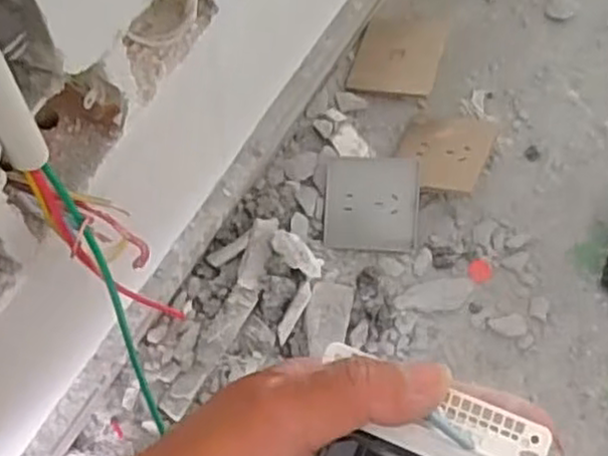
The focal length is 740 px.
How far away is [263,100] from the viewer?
621mm

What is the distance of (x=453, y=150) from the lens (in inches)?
27.40

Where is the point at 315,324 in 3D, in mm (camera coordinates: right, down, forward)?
(9, 84, 640)

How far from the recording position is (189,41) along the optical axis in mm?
403

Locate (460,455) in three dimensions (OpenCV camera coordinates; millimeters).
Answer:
(53, 78, 255)

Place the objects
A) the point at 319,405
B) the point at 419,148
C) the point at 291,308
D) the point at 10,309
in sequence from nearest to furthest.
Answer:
the point at 319,405, the point at 10,309, the point at 291,308, the point at 419,148

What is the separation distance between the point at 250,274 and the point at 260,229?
0.138 feet

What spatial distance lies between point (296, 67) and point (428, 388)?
44.3cm

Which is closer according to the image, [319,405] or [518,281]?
[319,405]

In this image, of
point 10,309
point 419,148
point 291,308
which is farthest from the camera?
point 419,148

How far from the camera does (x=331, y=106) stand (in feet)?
2.38

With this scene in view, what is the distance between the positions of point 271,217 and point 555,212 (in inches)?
10.99

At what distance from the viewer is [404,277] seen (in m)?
0.69

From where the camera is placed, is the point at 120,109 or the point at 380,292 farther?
the point at 380,292

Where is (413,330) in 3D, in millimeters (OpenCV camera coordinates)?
(98, 93, 671)

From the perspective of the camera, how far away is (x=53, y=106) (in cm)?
37.8

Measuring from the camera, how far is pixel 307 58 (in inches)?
25.85

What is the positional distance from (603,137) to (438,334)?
10.62 inches

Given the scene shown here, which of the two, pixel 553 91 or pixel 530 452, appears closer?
pixel 530 452

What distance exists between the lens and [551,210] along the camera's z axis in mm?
729

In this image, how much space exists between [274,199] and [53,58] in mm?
401

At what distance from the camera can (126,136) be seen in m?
0.38

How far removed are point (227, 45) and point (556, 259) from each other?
40.4 centimetres
